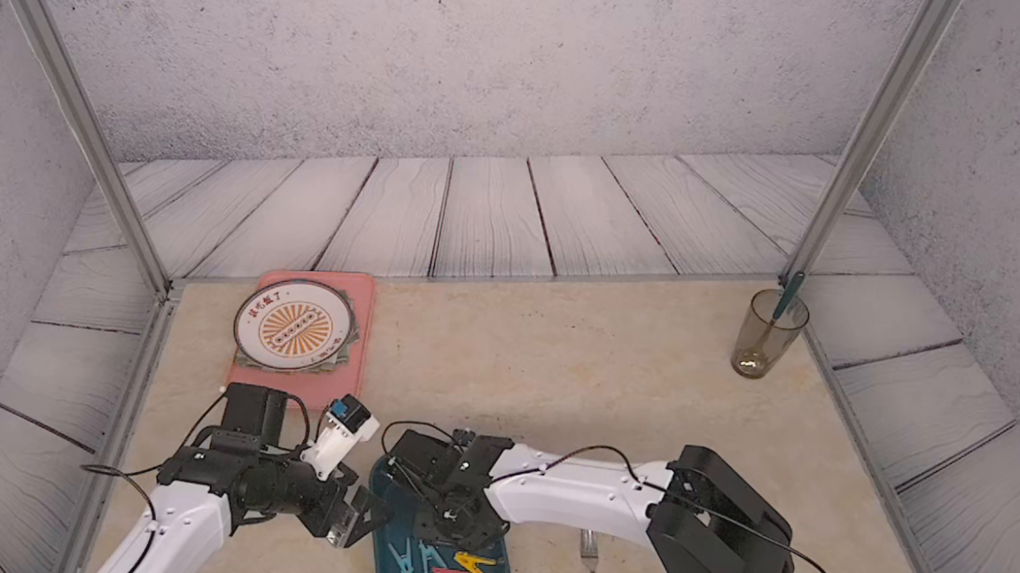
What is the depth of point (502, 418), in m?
1.042
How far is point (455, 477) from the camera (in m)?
0.677
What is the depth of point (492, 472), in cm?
64.9
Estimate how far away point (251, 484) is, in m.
0.610
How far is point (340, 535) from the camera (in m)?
0.723
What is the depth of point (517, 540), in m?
0.918
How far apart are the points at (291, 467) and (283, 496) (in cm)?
3.7
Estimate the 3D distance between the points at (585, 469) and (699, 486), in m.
0.095
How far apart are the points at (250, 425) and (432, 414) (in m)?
0.428
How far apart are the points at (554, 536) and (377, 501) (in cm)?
30.4
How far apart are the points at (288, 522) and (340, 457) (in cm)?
9.2
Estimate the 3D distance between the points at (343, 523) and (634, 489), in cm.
32.9
